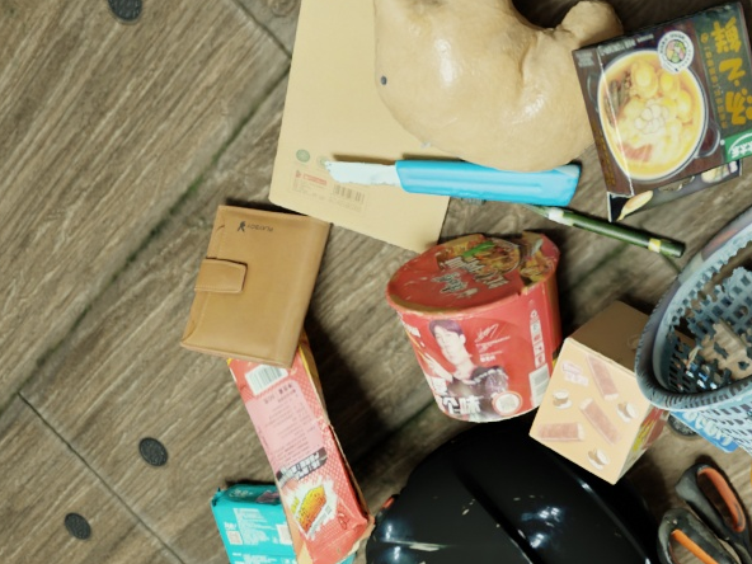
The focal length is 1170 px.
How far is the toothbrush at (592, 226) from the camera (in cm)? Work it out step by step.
Edges: (519, 204), (684, 254)
Real span parallel to the image plane ≈ 13.5 cm
Span in pixels = √((684 - 519)² + (254 - 204)²) = 172 px
Depth = focal length · real span / span in pixels = 1170 · 13.5 / 172 = 91.8 cm
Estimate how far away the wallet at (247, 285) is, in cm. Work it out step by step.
Edges: (273, 211), (236, 359)
Real span parallel to the image plane ≈ 13.0 cm
Span in pixels = √((273 - 236)² + (359 - 211)²) = 153 px
Depth = focal length · real span / span in pixels = 1170 · 13.0 / 153 = 99.4 cm
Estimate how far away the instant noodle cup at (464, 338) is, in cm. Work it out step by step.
Edges: (475, 233), (473, 422)
Real span parallel to the image plane ≈ 14.9 cm
Span in pixels = √((475 - 473)² + (422 - 233)²) = 189 px
Depth = focal length · real span / span in pixels = 1170 · 14.9 / 189 = 92.2 cm
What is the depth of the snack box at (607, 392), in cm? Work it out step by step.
Edges: (646, 314), (561, 456)
Real span parallel to the image plane ≈ 12.6 cm
Span in pixels = √((646 - 561)² + (456 - 314)²) = 165 px
Depth = focal length · real span / span in pixels = 1170 · 12.6 / 165 = 89.3 cm
